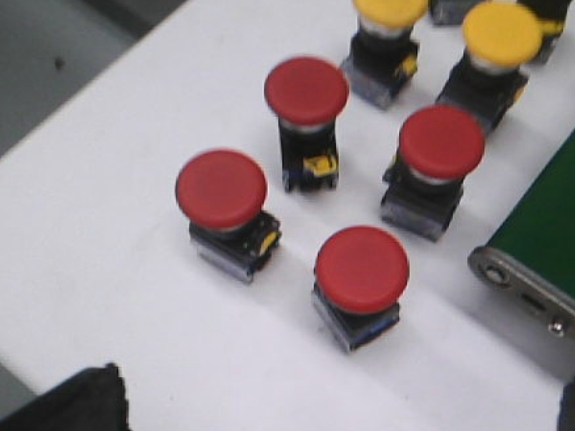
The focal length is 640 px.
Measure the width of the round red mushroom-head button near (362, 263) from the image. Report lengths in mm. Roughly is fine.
38 mm
